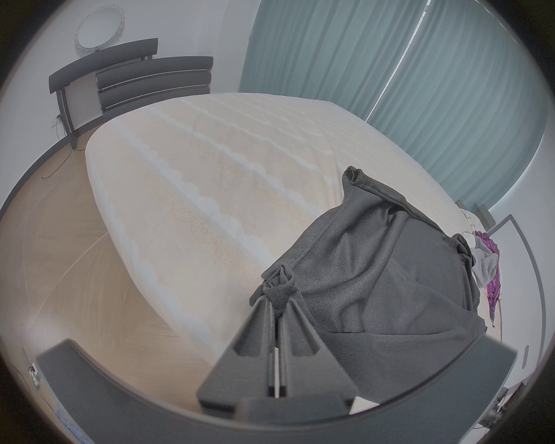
nearest pick (pixel x=180, y=276, pixel x=372, y=243) ... pixel x=180, y=276
pixel x=176, y=126 observed depth ... 7.4 inches
pixel x=307, y=96 range from camera ... 50.7 inches
depth to pixel x=212, y=192 ... 5.4 inches
camera range to pixel x=288, y=85 ... 50.9 inches
